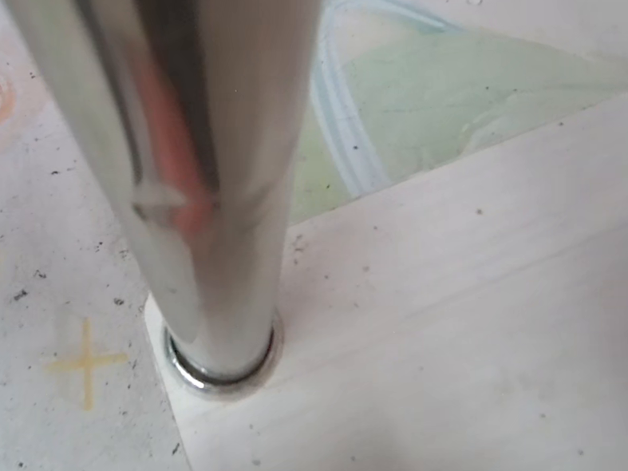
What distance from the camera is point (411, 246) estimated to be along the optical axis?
0.507 ft

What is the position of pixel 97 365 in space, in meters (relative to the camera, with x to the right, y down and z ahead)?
(-0.084, 0.047, 0.193)

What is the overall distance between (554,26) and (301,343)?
8.65 inches

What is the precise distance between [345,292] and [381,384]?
23mm

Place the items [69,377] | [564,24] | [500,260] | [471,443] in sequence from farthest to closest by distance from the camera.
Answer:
1. [564,24]
2. [69,377]
3. [500,260]
4. [471,443]

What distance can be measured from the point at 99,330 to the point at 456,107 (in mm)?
181

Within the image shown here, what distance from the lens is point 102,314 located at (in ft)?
0.660

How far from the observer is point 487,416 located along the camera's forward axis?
0.137m

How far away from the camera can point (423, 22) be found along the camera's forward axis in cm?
28.1

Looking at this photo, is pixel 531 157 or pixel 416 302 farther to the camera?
pixel 531 157

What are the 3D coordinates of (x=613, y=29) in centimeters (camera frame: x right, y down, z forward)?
(13.4, -8.9, 28.8)

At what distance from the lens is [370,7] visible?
0.282m

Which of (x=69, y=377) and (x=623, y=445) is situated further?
(x=69, y=377)

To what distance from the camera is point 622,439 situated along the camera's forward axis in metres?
0.139

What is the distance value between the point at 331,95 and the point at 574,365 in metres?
0.153

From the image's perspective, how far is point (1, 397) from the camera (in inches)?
7.20

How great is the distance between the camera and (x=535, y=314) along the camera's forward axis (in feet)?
0.494

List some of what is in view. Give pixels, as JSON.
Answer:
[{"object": "metal leg", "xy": [182, 117]}]
